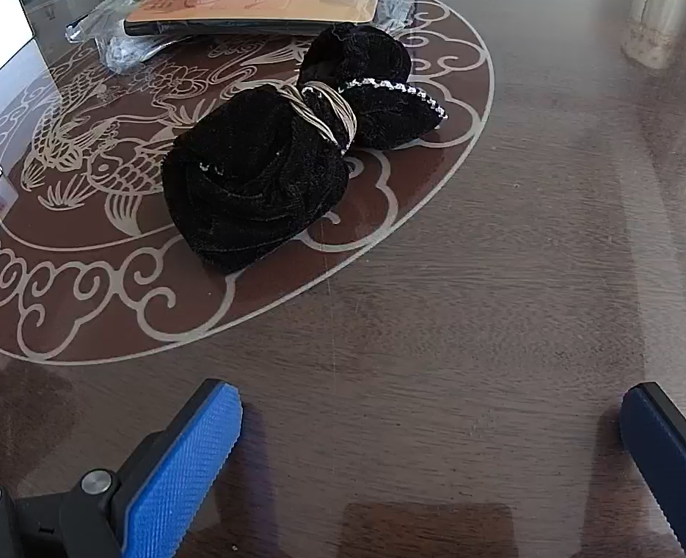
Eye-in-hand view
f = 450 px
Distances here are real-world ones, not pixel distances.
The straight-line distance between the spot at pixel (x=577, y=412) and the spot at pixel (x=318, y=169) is 11 centimetres.
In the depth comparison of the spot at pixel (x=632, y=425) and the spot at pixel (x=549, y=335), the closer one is the spot at pixel (x=632, y=425).
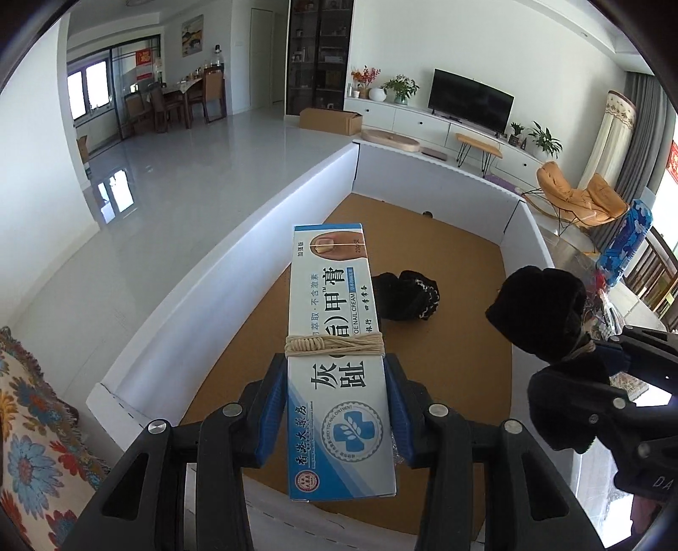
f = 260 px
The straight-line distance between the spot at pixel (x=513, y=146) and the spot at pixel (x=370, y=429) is 324 centimetres.
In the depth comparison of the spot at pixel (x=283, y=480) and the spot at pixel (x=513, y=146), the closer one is the spot at pixel (x=283, y=480).
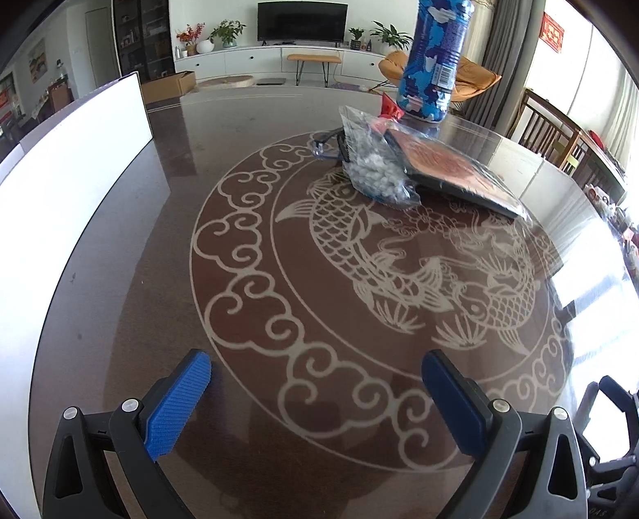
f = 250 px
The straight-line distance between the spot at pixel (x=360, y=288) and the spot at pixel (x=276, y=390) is 8 centimetres.
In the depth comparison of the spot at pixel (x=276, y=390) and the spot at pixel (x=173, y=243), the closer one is the spot at pixel (x=276, y=390).
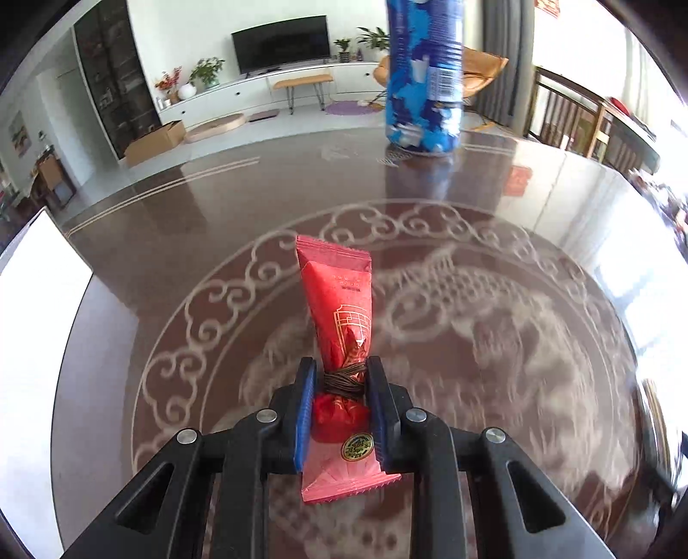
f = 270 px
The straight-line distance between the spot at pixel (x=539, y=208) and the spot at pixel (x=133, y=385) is 42 centimetres.
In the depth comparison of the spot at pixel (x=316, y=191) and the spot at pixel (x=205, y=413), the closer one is the spot at pixel (x=205, y=413).
